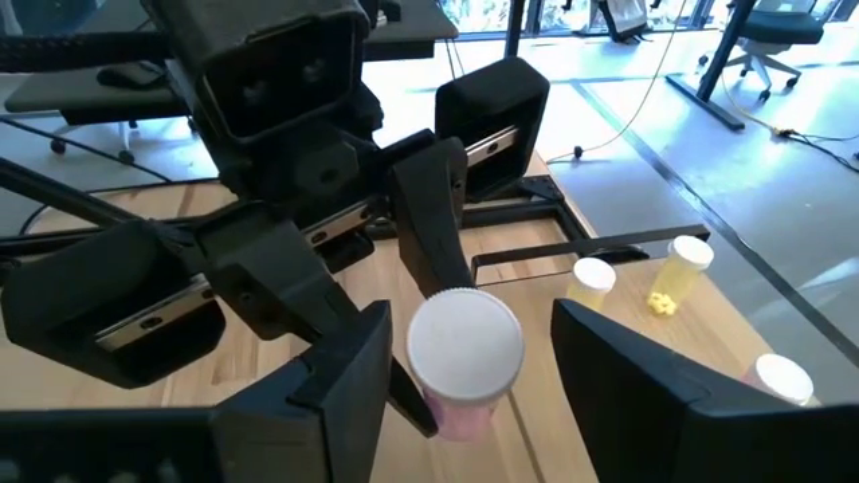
Question: The yellow medicine bottle located at (690, 252) right of the gripper?
(A) No (B) Yes
Answer: B

Question: what's the forward distance to the yellow medicine bottle located at (690, 252) from the fingertips along the gripper's axis
(A) 359 millimetres (B) 178 millimetres (C) 89 millimetres (D) 724 millimetres
Answer: B

Question: Please report the distance between the fingertips and the white cap located at (463, 340).
Answer: 17 millimetres

